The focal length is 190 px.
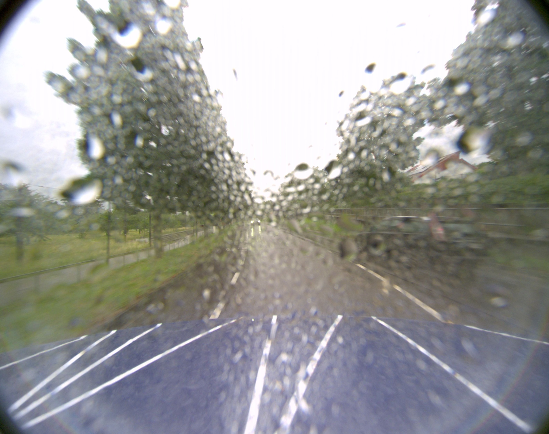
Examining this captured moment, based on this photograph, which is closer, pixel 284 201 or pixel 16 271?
pixel 16 271

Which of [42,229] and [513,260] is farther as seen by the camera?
[42,229]

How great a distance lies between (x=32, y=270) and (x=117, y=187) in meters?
11.9

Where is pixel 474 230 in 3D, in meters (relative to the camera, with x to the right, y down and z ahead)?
(4.17, 0.24, 4.04)

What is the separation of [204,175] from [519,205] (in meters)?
12.5

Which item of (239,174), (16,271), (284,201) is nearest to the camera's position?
(16,271)

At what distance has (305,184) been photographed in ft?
163

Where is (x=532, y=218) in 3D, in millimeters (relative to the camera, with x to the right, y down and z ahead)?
(9277, -17, 6965)

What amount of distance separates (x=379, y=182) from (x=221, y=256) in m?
15.9

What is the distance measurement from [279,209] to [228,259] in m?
38.2

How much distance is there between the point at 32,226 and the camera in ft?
77.2

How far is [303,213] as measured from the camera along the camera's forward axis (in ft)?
115

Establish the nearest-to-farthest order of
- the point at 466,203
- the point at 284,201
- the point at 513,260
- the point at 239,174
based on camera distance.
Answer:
the point at 513,260
the point at 466,203
the point at 239,174
the point at 284,201

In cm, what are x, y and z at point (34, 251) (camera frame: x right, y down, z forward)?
(-2507, 339, 2008)

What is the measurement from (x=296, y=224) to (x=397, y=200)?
1549 cm

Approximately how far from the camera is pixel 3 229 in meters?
21.4

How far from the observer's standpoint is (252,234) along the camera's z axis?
18.7 metres

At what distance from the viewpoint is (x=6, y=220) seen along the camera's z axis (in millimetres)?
22425

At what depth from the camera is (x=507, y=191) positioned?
8012 millimetres

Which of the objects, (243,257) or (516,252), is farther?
(243,257)

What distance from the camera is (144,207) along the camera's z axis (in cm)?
701

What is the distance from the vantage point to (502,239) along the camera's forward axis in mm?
3896

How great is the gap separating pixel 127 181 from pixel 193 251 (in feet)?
12.5
